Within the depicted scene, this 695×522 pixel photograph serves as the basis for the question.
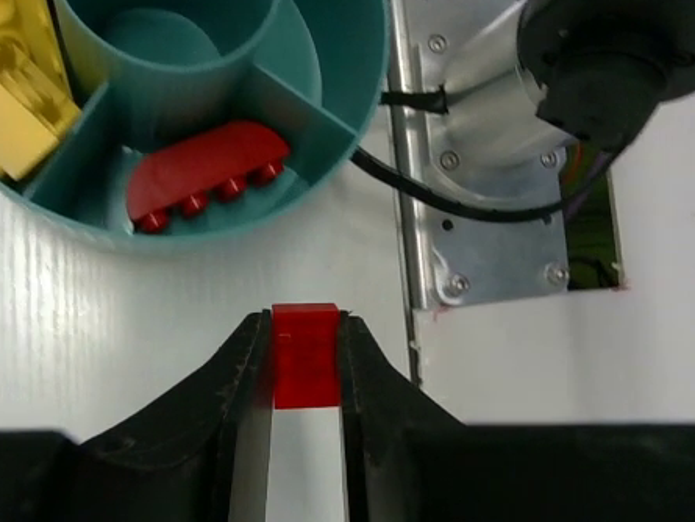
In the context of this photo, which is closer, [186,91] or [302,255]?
[186,91]

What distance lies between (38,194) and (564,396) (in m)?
0.275

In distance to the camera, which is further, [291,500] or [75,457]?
[291,500]

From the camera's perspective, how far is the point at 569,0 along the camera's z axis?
17.6 cm

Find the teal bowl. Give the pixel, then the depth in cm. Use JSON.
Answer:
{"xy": [372, 66], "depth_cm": 21.2}

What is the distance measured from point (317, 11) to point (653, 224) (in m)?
0.237

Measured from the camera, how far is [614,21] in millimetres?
176

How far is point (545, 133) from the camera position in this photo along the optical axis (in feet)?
0.853

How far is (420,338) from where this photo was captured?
305mm

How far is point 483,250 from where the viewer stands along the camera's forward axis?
12.31 inches

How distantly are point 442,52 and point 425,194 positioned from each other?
90 mm

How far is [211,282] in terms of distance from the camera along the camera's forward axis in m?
0.275

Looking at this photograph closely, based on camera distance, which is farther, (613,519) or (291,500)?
(291,500)

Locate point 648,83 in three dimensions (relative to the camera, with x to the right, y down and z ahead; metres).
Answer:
(0.088, -0.052, 0.179)

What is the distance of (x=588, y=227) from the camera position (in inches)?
13.52

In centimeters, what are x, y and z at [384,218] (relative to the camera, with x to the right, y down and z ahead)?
(1.9, -2.2, 30.7)

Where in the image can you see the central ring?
(166,17)

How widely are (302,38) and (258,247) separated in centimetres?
9.4

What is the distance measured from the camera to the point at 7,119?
0.472 feet
